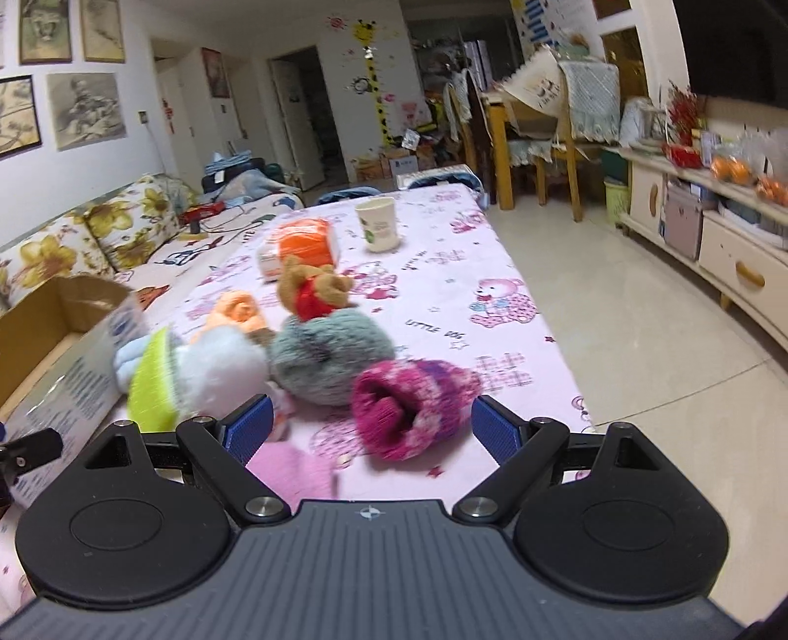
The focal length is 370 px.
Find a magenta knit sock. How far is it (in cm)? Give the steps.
Position in the image: (414, 409)
Endpoints: (416, 359), (416, 456)
Apparent size = 456 - 359 = 97 px
True size ≈ 6.0 cm
Distance = focal length × true size / apparent size = 370 × 6.0 / 97 = 22.9 cm
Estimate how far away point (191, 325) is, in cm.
52.6
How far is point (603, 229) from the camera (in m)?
1.569
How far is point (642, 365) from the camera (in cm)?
80.9
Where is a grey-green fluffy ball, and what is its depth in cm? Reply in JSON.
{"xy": [330, 360], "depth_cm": 26.0}
